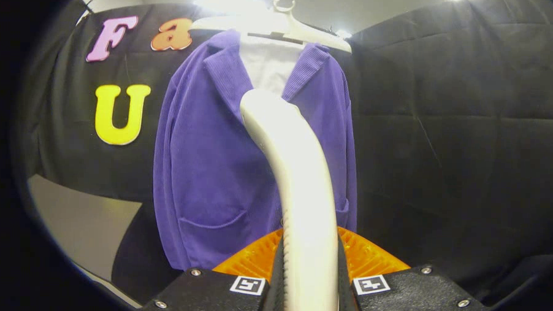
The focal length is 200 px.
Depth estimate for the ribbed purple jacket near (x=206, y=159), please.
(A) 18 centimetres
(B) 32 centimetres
(B)
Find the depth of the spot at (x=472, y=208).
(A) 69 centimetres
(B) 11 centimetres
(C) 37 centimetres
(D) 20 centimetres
(C)
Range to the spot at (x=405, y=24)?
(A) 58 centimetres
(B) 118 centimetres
(A)
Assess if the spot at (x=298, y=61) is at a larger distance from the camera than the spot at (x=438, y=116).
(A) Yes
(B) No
(B)
